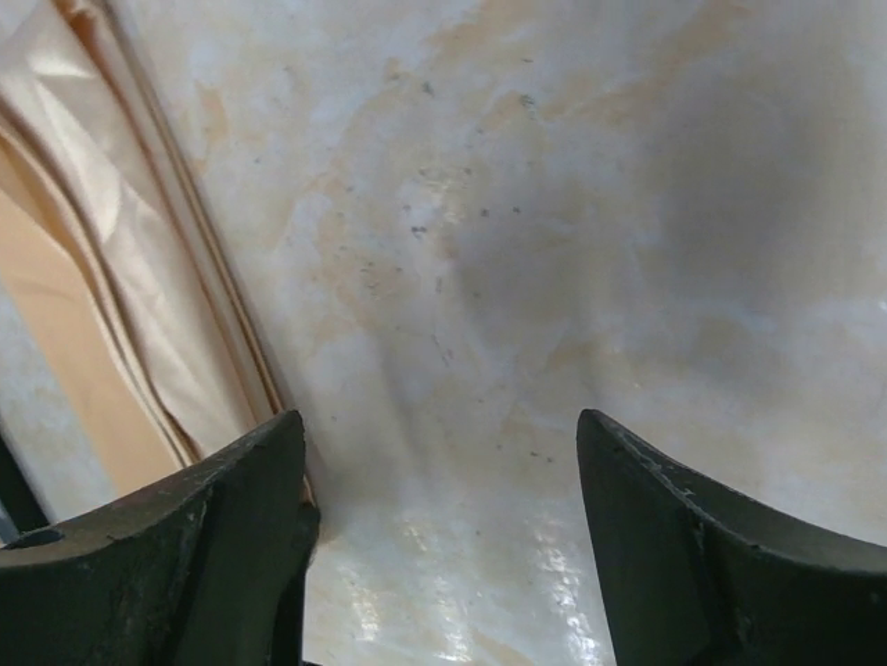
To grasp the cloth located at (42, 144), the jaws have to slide left.
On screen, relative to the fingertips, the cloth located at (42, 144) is higher.
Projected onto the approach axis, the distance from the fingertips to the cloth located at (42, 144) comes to 0.148 metres.
